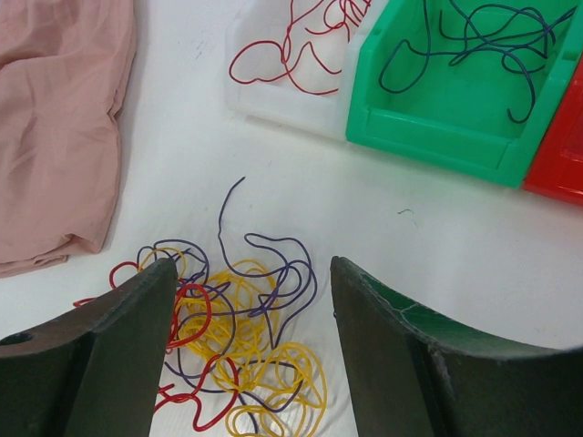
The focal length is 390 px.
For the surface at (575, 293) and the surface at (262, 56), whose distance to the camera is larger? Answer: the surface at (262, 56)
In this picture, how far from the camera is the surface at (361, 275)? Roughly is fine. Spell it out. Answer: five inches
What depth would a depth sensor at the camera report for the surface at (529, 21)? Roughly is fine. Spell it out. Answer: thirteen inches
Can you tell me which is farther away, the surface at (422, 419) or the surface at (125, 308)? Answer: the surface at (125, 308)
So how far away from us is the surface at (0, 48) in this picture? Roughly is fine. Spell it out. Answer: twenty-one inches
